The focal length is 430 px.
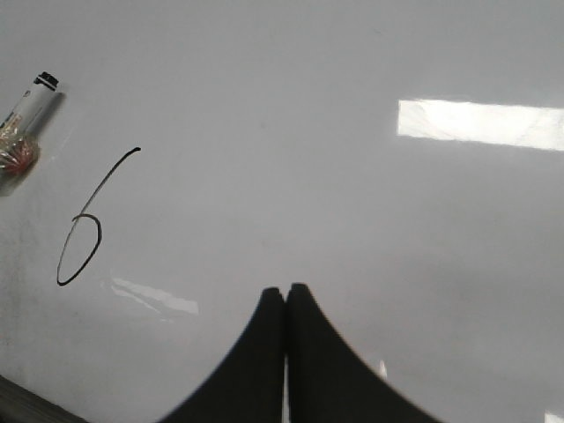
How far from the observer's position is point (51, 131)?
361 millimetres

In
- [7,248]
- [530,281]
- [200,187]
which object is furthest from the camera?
[7,248]

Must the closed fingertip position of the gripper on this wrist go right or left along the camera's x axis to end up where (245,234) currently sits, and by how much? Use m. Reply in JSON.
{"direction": "left", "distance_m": 0.026}

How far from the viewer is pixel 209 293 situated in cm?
26.6

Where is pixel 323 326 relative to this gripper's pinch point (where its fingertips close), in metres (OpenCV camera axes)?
(0.007, -0.006, -0.026)

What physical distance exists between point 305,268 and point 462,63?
0.488 ft

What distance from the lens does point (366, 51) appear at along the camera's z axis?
27.6cm

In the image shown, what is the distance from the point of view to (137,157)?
320 millimetres

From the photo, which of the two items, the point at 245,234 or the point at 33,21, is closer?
the point at 245,234

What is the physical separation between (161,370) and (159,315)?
33 millimetres

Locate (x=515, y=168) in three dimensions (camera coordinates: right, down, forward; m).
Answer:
(0.118, -0.017, 0.223)

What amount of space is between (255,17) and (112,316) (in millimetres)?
233

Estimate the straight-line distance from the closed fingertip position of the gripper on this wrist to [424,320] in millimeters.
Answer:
126

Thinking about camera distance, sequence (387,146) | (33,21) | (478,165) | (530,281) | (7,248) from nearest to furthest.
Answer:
(530,281)
(478,165)
(387,146)
(7,248)
(33,21)

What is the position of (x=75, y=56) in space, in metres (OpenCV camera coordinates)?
(-0.183, -0.127, 0.380)

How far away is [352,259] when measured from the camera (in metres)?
0.240

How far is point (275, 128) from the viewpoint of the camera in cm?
28.4

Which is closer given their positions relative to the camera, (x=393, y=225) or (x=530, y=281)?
(x=530, y=281)

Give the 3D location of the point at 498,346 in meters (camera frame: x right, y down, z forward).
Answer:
(0.100, 0.068, 0.205)

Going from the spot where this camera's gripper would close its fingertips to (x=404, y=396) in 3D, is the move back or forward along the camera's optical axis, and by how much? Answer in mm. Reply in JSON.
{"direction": "forward", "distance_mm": 95}

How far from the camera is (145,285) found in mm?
284

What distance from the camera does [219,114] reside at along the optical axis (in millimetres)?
305

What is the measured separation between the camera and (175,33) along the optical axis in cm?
34.5

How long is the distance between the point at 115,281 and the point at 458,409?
22.1 centimetres

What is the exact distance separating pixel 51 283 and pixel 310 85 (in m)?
0.231

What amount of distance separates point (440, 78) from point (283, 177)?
0.357 ft

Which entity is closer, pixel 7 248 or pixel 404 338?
pixel 404 338
